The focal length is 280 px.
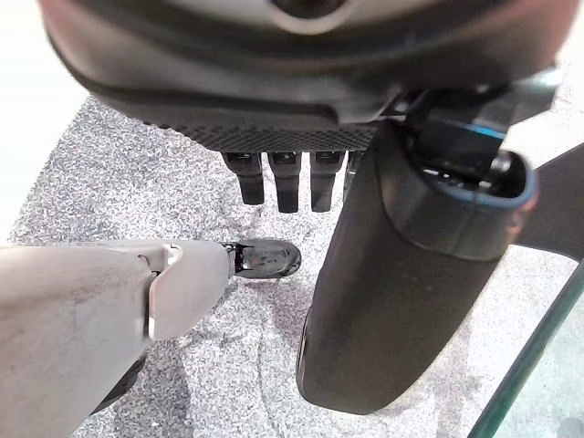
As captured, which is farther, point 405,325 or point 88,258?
point 88,258

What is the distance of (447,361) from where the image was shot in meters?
0.529

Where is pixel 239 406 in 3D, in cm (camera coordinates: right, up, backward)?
(-11.1, -29.8, -47.1)

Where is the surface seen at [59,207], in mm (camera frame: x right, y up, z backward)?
(-405, 40, -455)

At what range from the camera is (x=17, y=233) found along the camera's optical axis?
444 mm

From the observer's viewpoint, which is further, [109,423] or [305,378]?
[109,423]

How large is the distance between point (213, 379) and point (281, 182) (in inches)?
16.99

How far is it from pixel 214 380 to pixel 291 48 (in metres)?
0.535

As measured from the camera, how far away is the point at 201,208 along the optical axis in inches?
19.50

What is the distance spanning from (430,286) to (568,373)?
0.771m

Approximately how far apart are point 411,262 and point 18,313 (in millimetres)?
98

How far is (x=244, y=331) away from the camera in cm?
48.9

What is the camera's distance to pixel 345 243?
64 millimetres

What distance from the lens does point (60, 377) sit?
3.30 inches

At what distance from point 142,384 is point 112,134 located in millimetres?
429

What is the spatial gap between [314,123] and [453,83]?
29mm

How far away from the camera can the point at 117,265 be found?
121 millimetres

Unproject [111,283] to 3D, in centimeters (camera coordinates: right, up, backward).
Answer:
(-7.7, -2.1, -11.1)

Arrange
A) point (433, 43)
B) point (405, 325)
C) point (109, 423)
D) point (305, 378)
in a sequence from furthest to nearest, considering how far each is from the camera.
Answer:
1. point (109, 423)
2. point (305, 378)
3. point (405, 325)
4. point (433, 43)

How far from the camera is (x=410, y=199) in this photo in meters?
0.050

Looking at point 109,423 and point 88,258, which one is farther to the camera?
point 109,423

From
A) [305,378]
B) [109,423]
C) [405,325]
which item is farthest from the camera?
[109,423]

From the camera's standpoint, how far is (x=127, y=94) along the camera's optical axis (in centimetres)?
5.4
